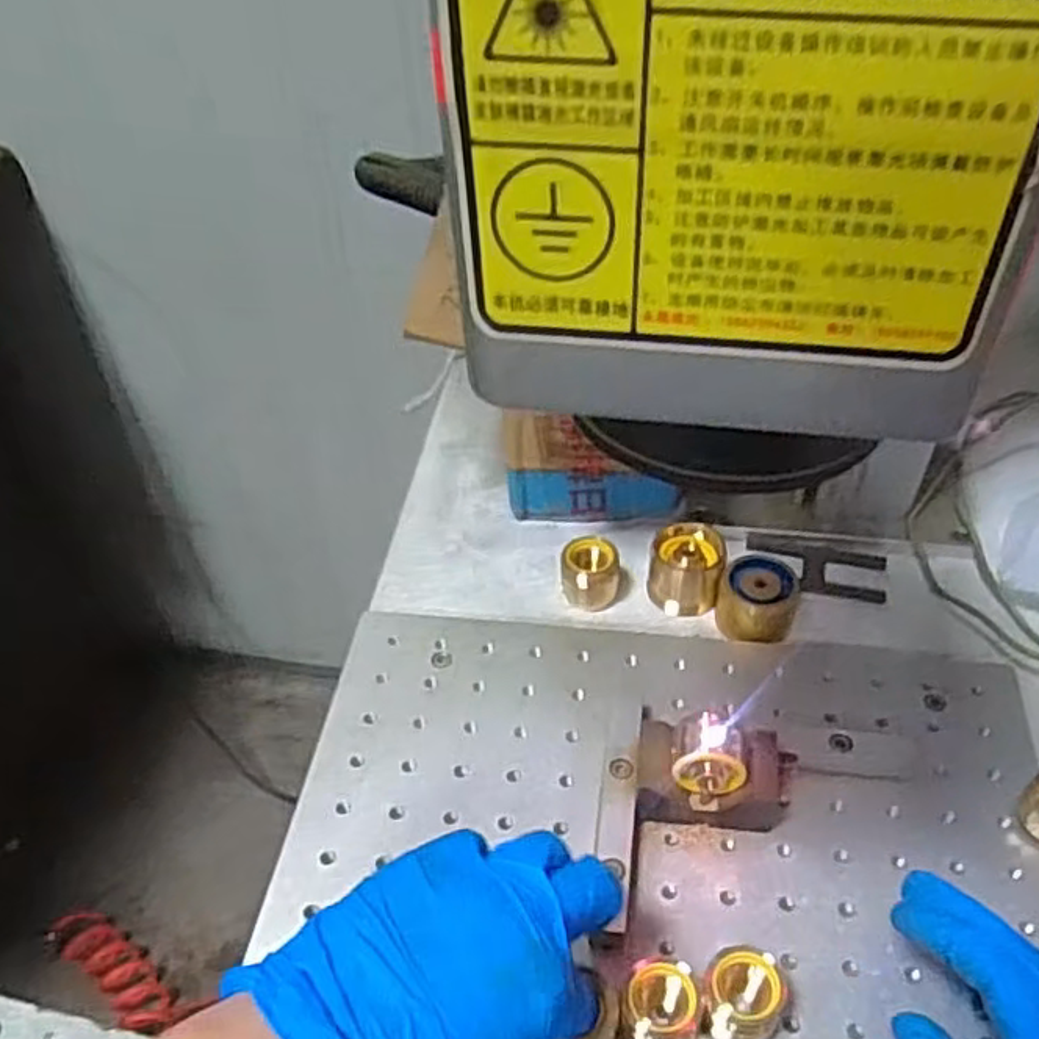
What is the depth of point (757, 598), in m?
0.486
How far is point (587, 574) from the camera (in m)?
0.497
